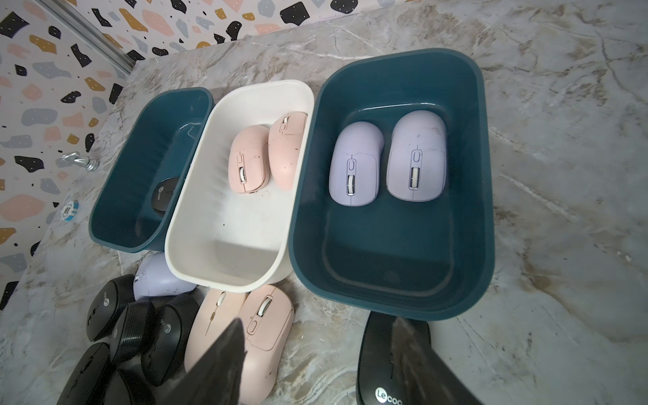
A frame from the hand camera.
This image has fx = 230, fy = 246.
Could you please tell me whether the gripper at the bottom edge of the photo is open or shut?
Open
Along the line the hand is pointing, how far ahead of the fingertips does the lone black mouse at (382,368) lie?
Roughly 50mm.
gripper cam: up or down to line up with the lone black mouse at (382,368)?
Down.
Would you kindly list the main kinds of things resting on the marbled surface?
Computer mice and plastic bins
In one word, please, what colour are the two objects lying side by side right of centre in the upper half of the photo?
Purple
